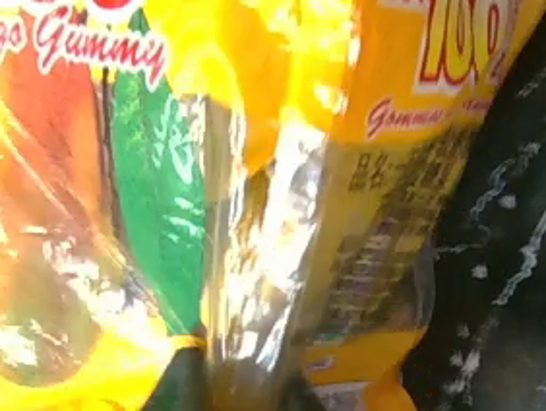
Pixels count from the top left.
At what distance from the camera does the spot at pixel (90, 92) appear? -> ~13cm
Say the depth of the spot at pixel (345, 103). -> ~10cm
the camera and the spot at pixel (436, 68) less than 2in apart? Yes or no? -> no
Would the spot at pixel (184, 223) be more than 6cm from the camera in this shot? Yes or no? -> yes
